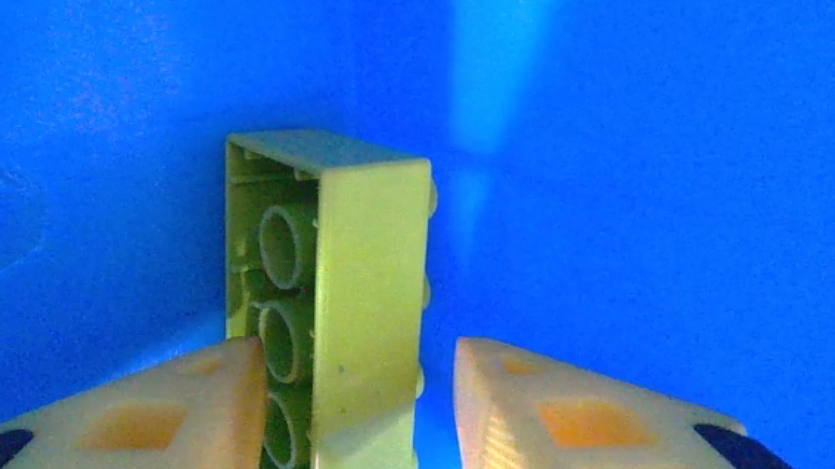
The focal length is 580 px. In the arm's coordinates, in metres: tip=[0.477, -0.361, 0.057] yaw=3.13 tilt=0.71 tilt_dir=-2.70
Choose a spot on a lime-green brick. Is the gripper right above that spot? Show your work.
Lime-green brick: pixel (360, 266)
Going straight down, the gripper lands at: (359, 368)
Error right in the picture ≈ -0.005 m
Error up in the picture ≈ 0.020 m
Picture right, in the arm's axes = (cos(yaw), sin(yaw)) = (cos(3.13), sin(3.13)) = (-1.000, 0.012)
Picture up, in the arm's axes = (-sin(yaw), cos(yaw)) = (-0.012, -1.000)
Move = error right · picture right + error up · picture up = -0.005 · (-1.000, 0.012) + 0.020 · (-0.012, -1.000) = (0.005, -0.020) m
Target = tip + move = (0.477, -0.361) + (0.005, -0.020) = (0.482, -0.381) m
Distance to move = √(0.005² + (-0.020)²) = 0.021 m
Lined up (within 0.02 m)? 0.021 ≥ 0.02, so no
